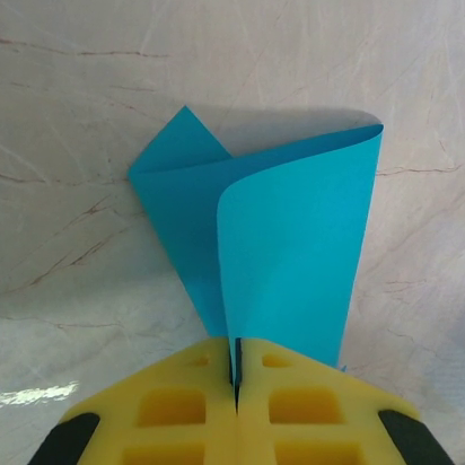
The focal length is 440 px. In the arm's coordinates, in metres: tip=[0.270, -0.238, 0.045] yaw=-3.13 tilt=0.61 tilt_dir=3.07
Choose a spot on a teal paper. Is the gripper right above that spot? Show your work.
Teal paper: at (260, 230)
Spot straight below the gripper: (172, 289)
Error right in the picture ≈ 0.024 m
Error up in the picture ≈ 0.012 m
Picture right, in the arm's axes = (cos(yaw), sin(yaw)) = (cos(-3.13), sin(-3.13)) = (-1.000, -0.012)
Picture up, in the arm's axes = (-sin(yaw), cos(yaw)) = (0.012, -1.000)
Move = error right × picture right + error up × picture up = 0.024 × (-1.000, -0.012) + 0.012 × (0.012, -1.000) = (-0.024, -0.012) m
Goal = tip + move = (0.270, -0.238) + (-0.024, -0.012) = (0.246, -0.250) m
Distance to move = √((-0.024)² + (-0.012)²) = 0.027 m
Lined up (within 0.02 m)? 0.027 ≥ 0.02, so no
